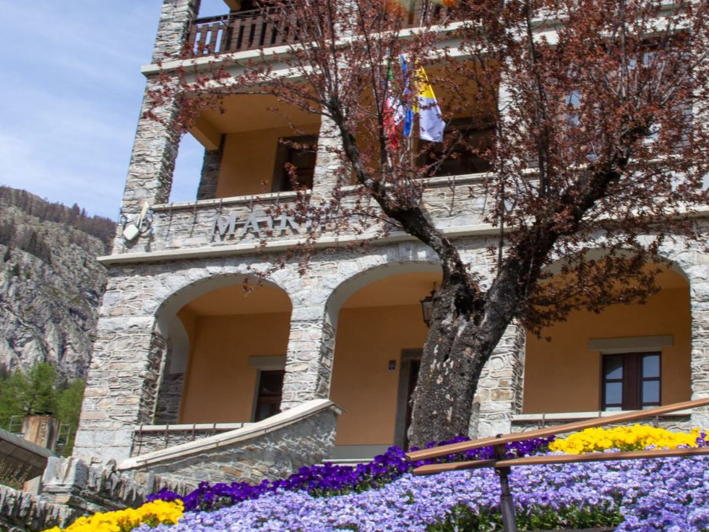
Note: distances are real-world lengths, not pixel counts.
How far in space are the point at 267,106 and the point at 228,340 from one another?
4.34m

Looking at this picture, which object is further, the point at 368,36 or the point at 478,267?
the point at 478,267

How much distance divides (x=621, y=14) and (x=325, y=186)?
7584 millimetres

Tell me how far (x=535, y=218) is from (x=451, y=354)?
159 cm

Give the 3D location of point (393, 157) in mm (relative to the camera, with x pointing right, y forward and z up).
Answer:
(414, 11319, 1148)

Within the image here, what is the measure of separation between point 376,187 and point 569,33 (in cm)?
250

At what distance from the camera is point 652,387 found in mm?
16396

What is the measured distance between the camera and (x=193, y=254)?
17.2 metres

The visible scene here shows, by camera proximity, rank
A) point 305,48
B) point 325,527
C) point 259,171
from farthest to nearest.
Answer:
point 259,171 → point 305,48 → point 325,527

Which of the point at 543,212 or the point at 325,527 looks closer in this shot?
the point at 325,527

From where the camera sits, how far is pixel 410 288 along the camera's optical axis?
18053 millimetres

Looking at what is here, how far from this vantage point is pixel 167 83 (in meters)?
13.7

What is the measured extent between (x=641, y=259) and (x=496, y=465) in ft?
18.7

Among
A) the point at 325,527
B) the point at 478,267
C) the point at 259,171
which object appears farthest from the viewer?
the point at 259,171

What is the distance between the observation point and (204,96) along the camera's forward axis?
13.1 meters

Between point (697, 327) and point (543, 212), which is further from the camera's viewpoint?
point (697, 327)

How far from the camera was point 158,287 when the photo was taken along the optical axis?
1745 centimetres

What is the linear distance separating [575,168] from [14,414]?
59679mm

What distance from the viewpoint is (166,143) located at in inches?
730

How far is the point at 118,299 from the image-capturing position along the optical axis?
57.6 feet

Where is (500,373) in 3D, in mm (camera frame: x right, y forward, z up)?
(1991, 14528, -1464)

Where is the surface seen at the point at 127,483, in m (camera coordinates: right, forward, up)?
(-2.24, 11.19, -2.17)

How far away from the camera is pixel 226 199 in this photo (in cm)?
1737
